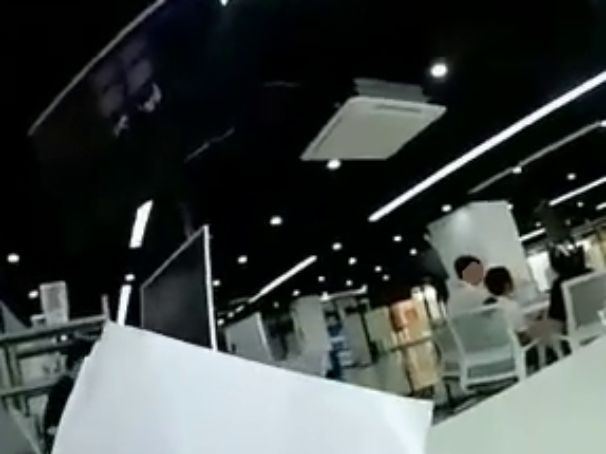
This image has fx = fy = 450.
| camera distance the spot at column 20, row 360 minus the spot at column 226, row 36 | 13.6 feet |
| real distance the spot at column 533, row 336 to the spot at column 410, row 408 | 9.5 feet |
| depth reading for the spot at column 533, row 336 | 8.7 feet |
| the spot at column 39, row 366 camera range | 16.2 feet |
